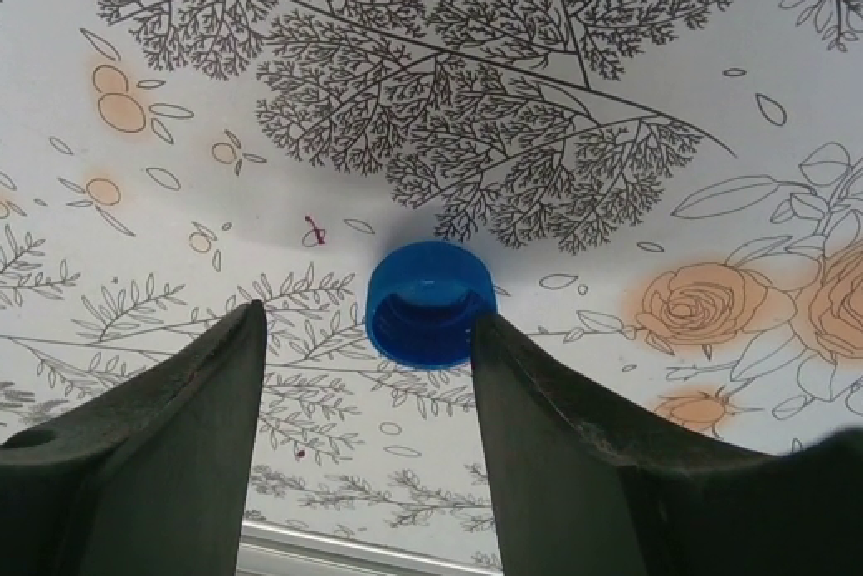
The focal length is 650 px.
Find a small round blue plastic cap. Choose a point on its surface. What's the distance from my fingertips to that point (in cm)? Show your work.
Where the fingertips would meet: pixel (367, 320), depth ≈ 14.9 cm
Small round blue plastic cap: pixel (429, 289), depth ≈ 16.0 cm
Forward = object depth - fingertip depth = 16.0 - 14.9 = 1.1 cm
Right of the fingertips ≈ 1.5 cm
Down from the fingertips ≈ -0.6 cm
Total distance = √(forward² + right² + down²) = √(1.1² + 1.5² + (-0.6)²) = 2.0 cm
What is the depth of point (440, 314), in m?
0.162
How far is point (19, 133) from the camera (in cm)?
15.5
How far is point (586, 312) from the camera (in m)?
0.161
